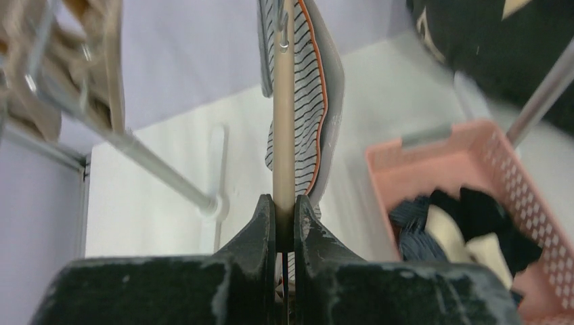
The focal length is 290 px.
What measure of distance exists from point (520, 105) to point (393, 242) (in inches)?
13.48

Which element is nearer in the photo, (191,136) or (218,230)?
(218,230)

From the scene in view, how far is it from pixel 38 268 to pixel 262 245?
0.685m

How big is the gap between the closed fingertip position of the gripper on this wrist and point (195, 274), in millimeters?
116

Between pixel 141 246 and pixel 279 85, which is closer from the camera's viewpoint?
pixel 279 85

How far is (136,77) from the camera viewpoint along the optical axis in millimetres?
590

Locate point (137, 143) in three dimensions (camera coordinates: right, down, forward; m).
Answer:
(-0.186, -0.023, 0.351)

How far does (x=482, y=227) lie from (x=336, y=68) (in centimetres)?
33.3

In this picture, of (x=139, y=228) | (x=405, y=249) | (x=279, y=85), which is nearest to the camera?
(x=279, y=85)

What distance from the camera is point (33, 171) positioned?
60.8 centimetres

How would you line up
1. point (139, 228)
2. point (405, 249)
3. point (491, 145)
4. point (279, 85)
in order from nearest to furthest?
point (279, 85), point (405, 249), point (491, 145), point (139, 228)

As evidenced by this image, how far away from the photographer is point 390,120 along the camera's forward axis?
583 millimetres

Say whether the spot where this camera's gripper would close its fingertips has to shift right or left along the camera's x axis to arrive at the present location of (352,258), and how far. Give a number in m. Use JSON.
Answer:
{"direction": "right", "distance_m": 0.017}

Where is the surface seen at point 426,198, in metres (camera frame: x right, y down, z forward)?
(0.219, 0.056, 0.472)

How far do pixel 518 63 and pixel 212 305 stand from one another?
0.562 meters

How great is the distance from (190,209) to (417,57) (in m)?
0.580

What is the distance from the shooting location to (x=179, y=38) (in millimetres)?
548

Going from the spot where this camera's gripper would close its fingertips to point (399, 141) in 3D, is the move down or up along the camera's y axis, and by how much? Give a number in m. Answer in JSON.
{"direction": "up", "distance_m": 0.054}

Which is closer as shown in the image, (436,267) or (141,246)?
(436,267)

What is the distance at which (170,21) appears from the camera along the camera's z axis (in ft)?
1.696

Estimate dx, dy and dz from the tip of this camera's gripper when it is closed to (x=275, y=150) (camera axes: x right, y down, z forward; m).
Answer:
(-0.005, -0.024, -0.014)

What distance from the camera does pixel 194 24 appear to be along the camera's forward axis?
1.755ft

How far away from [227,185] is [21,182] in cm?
40.8

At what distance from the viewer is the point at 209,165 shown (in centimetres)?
60.3

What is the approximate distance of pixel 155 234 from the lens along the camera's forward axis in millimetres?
569

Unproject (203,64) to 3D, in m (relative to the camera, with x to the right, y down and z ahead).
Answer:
(-0.184, -0.206, 0.609)

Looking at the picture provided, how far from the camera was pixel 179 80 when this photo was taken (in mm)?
627
